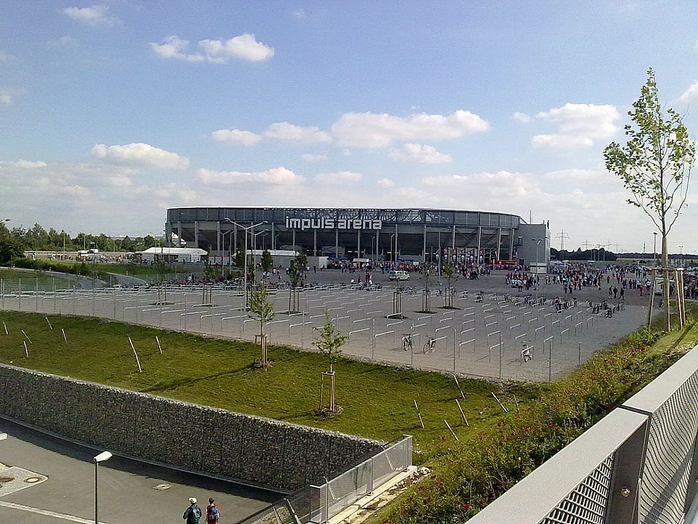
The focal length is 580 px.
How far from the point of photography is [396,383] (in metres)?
20.8

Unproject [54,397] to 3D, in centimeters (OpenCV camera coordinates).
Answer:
(-1260, 582, 2497)

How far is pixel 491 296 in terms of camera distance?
51.3m

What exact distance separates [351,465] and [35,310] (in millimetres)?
31811

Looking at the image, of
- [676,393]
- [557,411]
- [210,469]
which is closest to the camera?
[676,393]

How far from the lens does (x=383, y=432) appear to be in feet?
57.3

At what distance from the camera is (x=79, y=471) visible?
20109 mm

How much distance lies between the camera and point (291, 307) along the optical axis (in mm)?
41219

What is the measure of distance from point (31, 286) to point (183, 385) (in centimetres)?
2904

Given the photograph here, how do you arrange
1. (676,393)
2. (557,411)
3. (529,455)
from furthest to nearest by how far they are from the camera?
1. (557,411)
2. (529,455)
3. (676,393)

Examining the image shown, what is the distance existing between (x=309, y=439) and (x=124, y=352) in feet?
47.1

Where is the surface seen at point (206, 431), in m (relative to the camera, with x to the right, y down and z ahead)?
(-4.92, 5.85, 20.17)

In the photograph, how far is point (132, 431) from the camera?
2211 centimetres

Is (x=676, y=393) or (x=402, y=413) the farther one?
(x=402, y=413)

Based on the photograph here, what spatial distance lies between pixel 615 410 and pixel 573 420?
376cm

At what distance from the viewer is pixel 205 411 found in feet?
66.8

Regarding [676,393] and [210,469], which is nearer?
[676,393]

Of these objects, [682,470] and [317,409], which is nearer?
[682,470]

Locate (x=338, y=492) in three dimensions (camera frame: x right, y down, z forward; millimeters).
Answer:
(-225, 4829, 12203)

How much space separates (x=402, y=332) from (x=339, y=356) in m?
8.23

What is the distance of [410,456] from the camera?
48.5ft

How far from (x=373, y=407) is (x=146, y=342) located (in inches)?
564

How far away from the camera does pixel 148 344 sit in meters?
28.5
